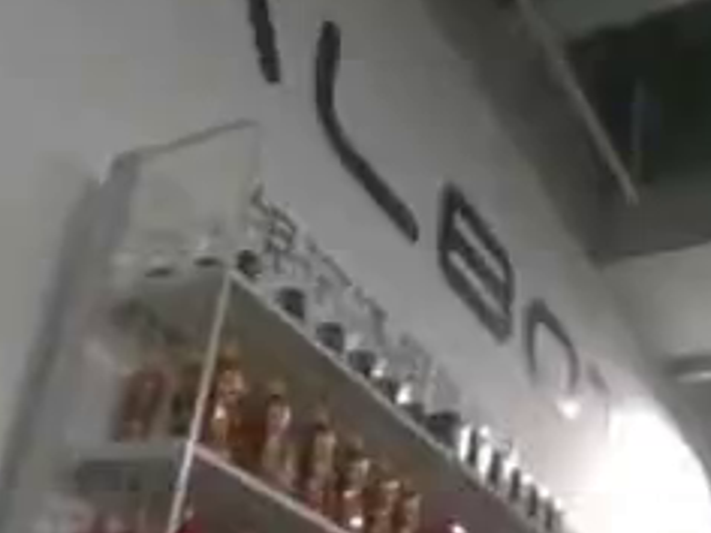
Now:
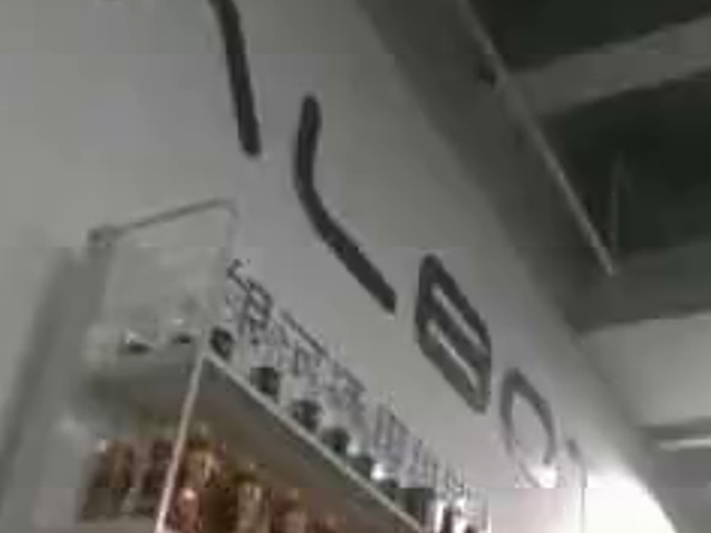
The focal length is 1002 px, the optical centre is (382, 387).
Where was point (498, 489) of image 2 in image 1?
[522, 418]
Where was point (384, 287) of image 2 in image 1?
[406, 215]
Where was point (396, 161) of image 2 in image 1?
[416, 87]
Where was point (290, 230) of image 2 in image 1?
[313, 157]
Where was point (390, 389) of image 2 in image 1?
[413, 317]
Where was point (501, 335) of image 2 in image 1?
[523, 265]
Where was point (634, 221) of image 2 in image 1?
[657, 148]
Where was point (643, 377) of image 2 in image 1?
[665, 308]
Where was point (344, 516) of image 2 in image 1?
[372, 438]
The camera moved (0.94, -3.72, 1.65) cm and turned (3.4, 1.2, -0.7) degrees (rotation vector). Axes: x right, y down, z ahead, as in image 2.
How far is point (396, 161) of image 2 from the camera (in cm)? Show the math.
In image 1: (416, 87)
Lens distortion: small
With the camera's turn undone = (416, 87) rotated by (-3.4, -1.2, 0.7) degrees = (398, 151)
Parallax in y = 151 - 161 = -10 px
Pixels from centre = 151 - 387 = -236 px
Depth = (focal length × move down - pixels from centre × move ahead) / parallax = (1002 × (-3.72) - (-236) × 1.65) / (-10) = (-3727.44 - (-389.4)) / (-10) = -3338.04 / (-10) = 333.8 cm
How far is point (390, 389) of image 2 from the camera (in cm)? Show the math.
In image 1: (413, 317)
Lens distortion: small
With the camera's turn undone = (413, 317) rotated by (-3.4, -1.2, 0.7) degrees = (392, 377)
Parallax in y = 377 - 389 = -12 px
Pixels from centre = 377 - 387 = -10 px
Depth = (focal length × move down - pixels from centre × move ahead) / parallax = (1002 × (-3.72) - (-10) × 1.65) / (-12) = (-3727.44 - (-16.5)) / (-12) = -3710.94 / (-12) = 309.2 cm
